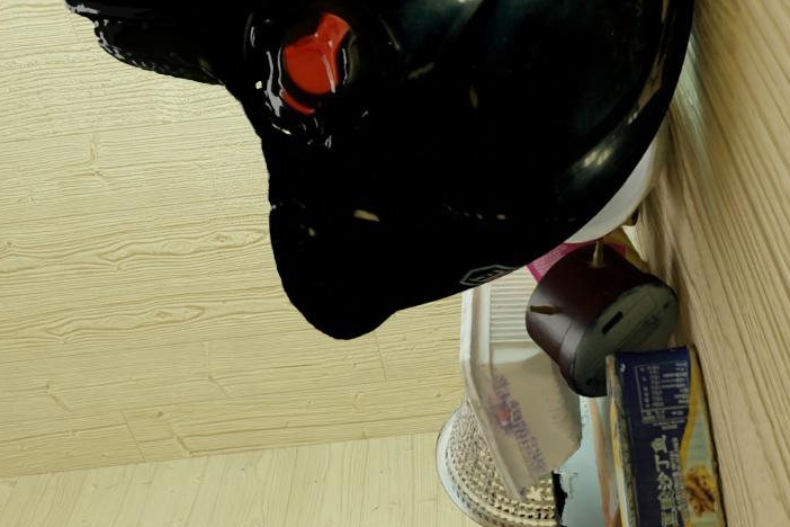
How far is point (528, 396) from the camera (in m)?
0.713
